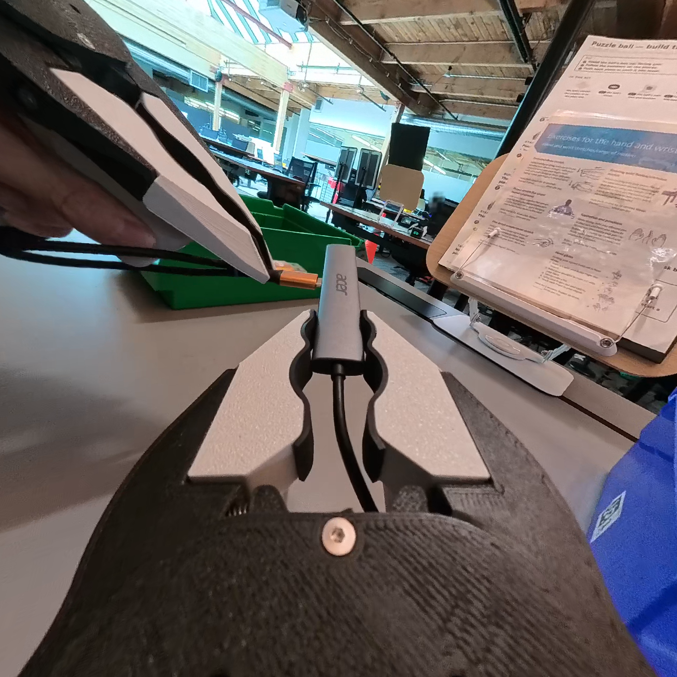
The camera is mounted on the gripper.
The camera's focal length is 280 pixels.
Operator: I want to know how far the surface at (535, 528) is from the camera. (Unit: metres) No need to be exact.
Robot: That's 0.05 m.
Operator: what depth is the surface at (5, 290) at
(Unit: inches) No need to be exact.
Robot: Around 10 in.
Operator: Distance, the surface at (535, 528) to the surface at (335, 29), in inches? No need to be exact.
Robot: They're about 284 in apart.
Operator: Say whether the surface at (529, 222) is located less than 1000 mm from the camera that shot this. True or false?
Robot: True
